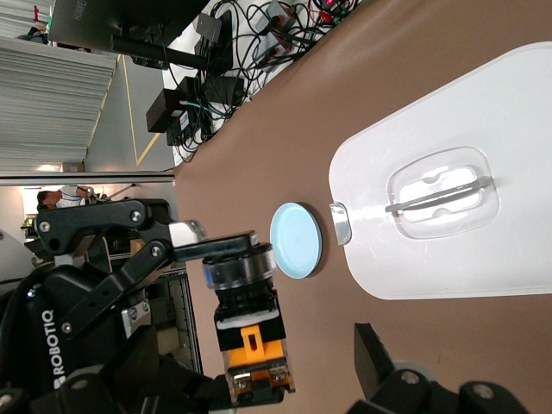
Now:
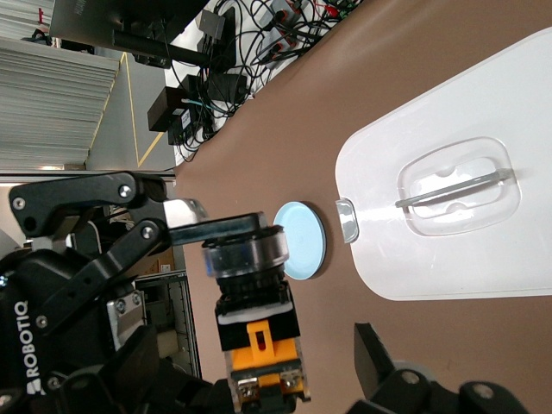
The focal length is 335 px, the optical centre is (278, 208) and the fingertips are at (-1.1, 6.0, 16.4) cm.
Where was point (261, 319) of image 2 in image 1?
[253, 325]
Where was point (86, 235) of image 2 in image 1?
[99, 249]
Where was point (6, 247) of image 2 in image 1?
[22, 256]
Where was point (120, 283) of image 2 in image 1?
[132, 293]
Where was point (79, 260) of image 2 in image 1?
[97, 274]
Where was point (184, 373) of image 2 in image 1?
[185, 369]
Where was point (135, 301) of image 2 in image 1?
[145, 308]
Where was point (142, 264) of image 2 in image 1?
[151, 277]
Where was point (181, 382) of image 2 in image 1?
[186, 377]
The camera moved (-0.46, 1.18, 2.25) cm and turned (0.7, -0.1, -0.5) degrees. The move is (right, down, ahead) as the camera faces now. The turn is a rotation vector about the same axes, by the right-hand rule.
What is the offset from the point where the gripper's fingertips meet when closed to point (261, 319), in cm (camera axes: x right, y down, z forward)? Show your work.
In image 1: (253, 325)
Lens distortion: small
Corrected for the turn = (253, 325) rotated by (-0.7, 0.1, 0.5) degrees = (252, 329)
Shift in y = 329 - 319 = 10 px
Pixels from centre = 329 - 208 = 121 px
Depth = (focal length × move down - pixels from centre × move ahead) / shift = (335 × 1.18 - 121 × 2.25) / 10 = (395.3 - 272.25) / 10 = 123.05 / 10 = 12.3 cm
Right of the camera = (x - centre x) × depth / focal length = (261 - 278) × 12.3 / 335 = -0.6 cm
Down from the camera = (y - centre y) × depth / focal length = (319 - 208) × 12.3 / 335 = 4.1 cm
Offset = (right, down, depth) - fingertips = (-0.6, 4.1, 12.3) - (-1.1, 6.0, 16.4) = (0.5, -1.9, -4.1) cm
Between the fingers? no
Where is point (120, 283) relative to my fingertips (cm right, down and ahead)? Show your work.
In image 1: (132, 293)
Lens distortion: small
Corrected for the turn = (132, 293) rotated by (-0.7, 0.1, 0.5) degrees = (131, 296)
Shift in y = 296 - 283 = 13 px
Pixels from centre = 296 - 208 = 88 px
Depth = (focal length × move down - pixels from centre × move ahead) / shift = (335 × 1.18 - 88 × 2.25) / 13 = (395.3 - 198) / 13 = 197.3 / 13 = 15.2 cm
Right of the camera = (x - centre x) × depth / focal length = (120 - 278) × 15.2 / 335 = -7.2 cm
Down from the camera = (y - centre y) × depth / focal length = (283 - 208) × 15.2 / 335 = 3.4 cm
Offset = (right, down, depth) - fingertips = (-7.2, 3.4, 15.2) - (-1.1, 6.0, 16.4) = (-6.1, -2.6, -1.2) cm
Between the fingers? no
